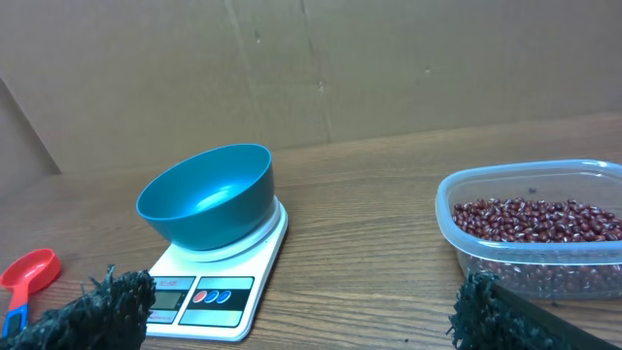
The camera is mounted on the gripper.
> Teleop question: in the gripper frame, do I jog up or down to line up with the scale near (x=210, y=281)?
down
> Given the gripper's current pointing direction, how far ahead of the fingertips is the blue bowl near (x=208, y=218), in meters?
0.202 m
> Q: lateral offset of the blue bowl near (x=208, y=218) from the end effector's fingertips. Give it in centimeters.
left 10.3 cm
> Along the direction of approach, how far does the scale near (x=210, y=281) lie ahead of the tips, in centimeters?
19.1 cm
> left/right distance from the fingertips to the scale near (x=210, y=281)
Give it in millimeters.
left 108 mm
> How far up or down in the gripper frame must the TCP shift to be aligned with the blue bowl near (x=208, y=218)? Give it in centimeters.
down 10.4 cm
